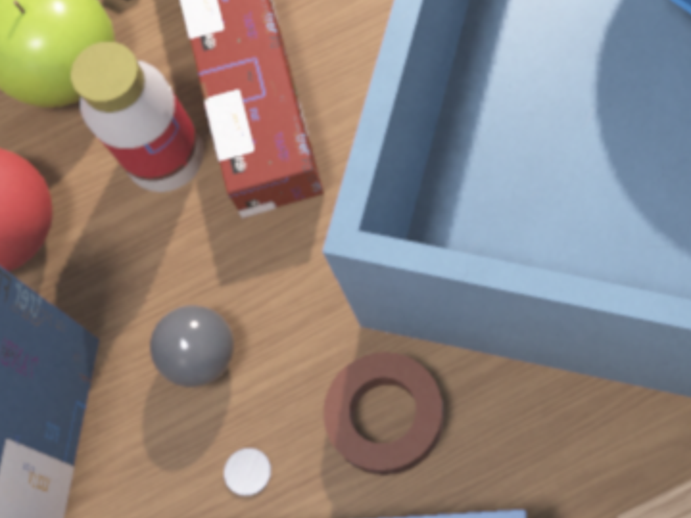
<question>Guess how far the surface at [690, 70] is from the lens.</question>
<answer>633 millimeters</answer>
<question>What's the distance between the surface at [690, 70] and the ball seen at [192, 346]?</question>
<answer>296 millimeters</answer>
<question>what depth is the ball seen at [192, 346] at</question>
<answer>586 millimeters</answer>
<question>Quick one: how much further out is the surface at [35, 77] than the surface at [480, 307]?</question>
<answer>107 millimeters</answer>
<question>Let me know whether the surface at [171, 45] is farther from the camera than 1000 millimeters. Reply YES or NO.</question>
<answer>NO</answer>
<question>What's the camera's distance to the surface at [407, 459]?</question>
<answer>575 millimeters</answer>
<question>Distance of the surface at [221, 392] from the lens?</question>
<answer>617 millimeters</answer>
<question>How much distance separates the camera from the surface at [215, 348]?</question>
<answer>591 millimeters</answer>
